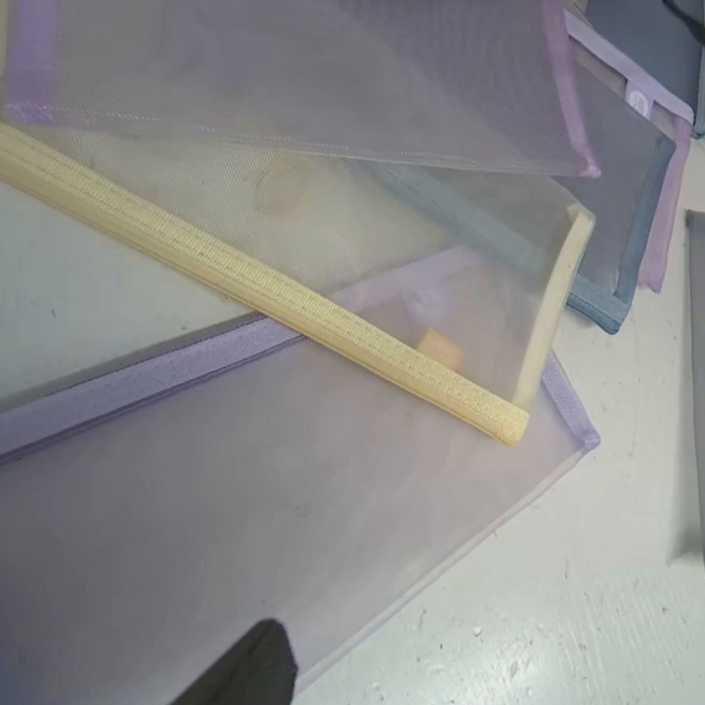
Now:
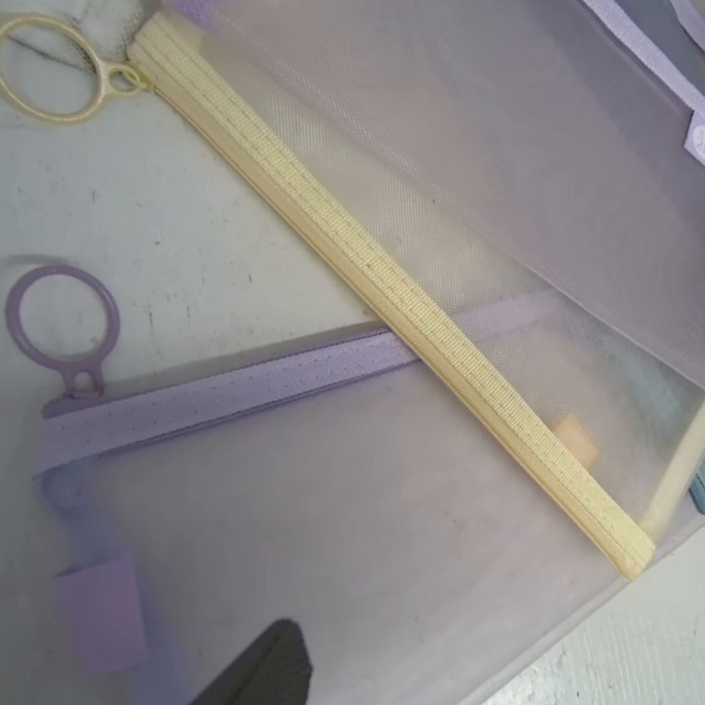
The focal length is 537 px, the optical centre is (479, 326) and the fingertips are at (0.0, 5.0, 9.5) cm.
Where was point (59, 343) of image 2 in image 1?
out of view
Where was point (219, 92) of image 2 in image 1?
[2, 134]
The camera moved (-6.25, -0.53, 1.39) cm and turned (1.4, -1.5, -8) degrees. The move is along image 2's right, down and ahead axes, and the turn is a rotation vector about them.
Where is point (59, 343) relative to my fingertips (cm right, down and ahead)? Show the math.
Match in image 1: out of view, so can't triangulate
Depth ≈ 13.9 cm
Right of the camera = (x - centre x) × depth / focal length = (59 - 479) × 13.9 / 537 = -10.9 cm
Down from the camera = (y - centre y) × depth / focal length = (343 - 326) × 13.9 / 537 = 0.4 cm
From the fingertips = (right, down, depth) - fingertips = (-10.9, 0.4, 13.9) - (0.0, 5.0, 9.5) = (-10.9, -4.6, 4.4) cm
Between the fingers? no
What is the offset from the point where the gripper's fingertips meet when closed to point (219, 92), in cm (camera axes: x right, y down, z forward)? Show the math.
Match in image 1: (2, 134)
Lens distortion: small
With the camera's turn undone = (2, 134) rotated by (-1.4, 1.5, 8) degrees = (60, 91)
Parallax in x = 60 - 219 = -159 px
Pixels from centre = 60 - 479 = -419 px
Depth = (focal length × move right - pixels from centre × move ahead) / parallax = (537 × (-6.25) - (-419) × 1.39) / (-159) = (-3356.25 - (-582.41)) / (-159) = -2773.84 / (-159) = 17.4 cm
Right of the camera ≈ -8.5 cm
Down from the camera ≈ -7.2 cm
From the fingertips = (right, down, depth) - fingertips = (-8.5, -7.2, 17.4) - (0.0, 5.0, 9.5) = (-8.5, -12.2, 7.9) cm
Between the fingers? no
